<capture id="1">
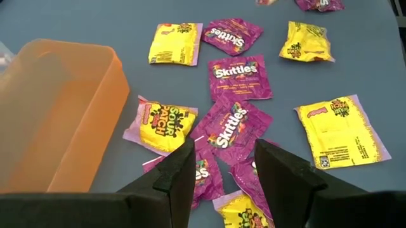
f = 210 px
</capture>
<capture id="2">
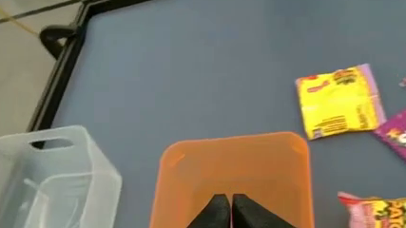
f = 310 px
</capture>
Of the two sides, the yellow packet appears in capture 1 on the right.
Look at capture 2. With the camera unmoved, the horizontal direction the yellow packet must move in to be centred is left.
